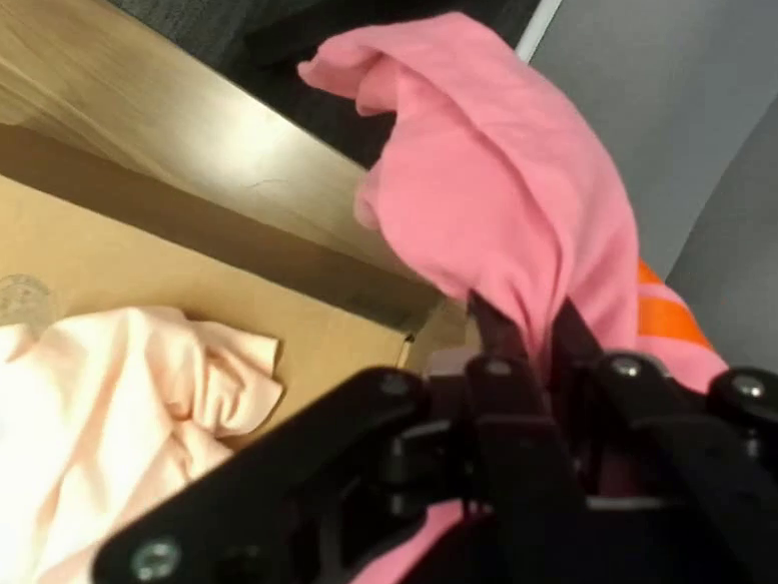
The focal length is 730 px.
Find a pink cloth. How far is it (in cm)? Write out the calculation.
Position in the image: (479, 173)
Opposite edges: (441, 290), (594, 133)
Apparent size = √((594 − 441)² + (290 − 133)²) = 219 px
Actual size ≈ 5.3 cm
Depth = focal length × actual size ÷ apparent size = 730 × 5.3 ÷ 219 = 17.7 cm
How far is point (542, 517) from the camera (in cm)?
8.4
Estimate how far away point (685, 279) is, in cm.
81.1
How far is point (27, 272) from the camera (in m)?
0.451
